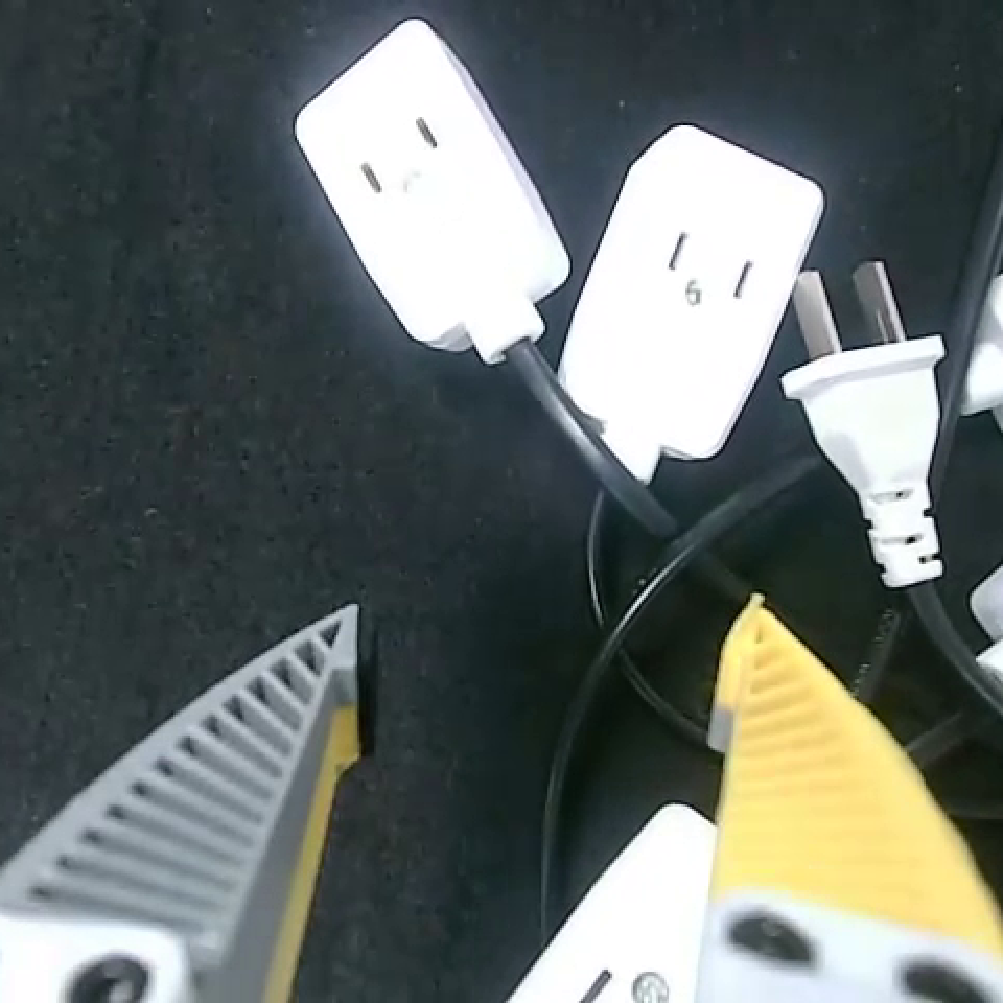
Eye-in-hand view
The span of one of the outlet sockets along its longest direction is 54 mm.
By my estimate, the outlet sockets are 157 mm from the camera.
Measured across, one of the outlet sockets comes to 31 mm.
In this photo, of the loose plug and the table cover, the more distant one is the table cover.
